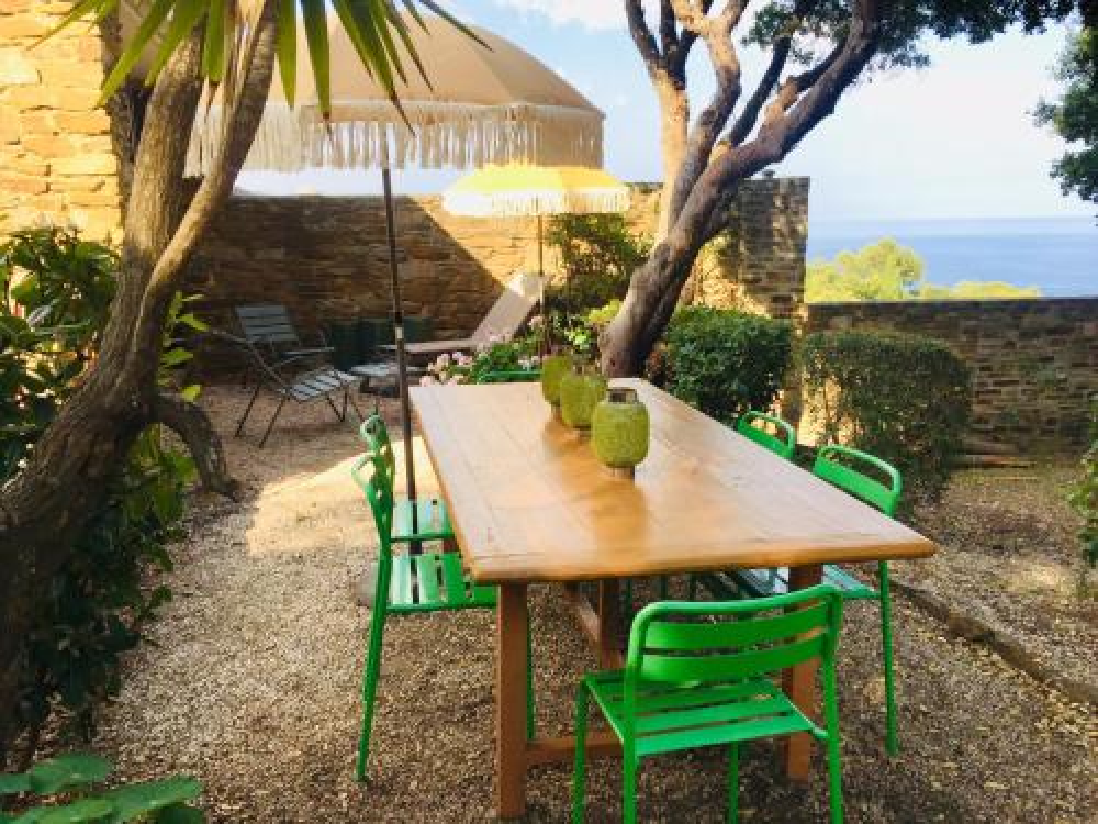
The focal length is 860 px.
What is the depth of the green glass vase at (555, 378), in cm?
308.8
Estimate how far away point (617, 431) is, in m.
2.30
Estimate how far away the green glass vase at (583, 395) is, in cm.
273.6
